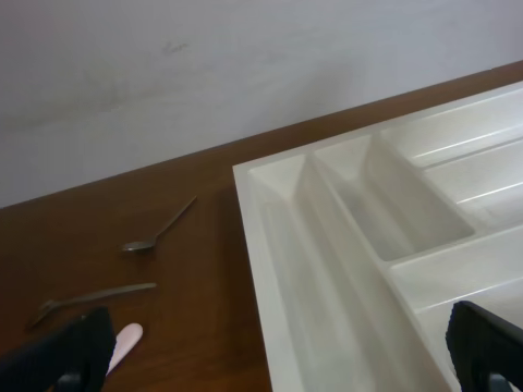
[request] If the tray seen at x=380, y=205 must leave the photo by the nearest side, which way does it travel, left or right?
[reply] Right
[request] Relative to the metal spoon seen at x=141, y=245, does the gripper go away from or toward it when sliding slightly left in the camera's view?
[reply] Toward
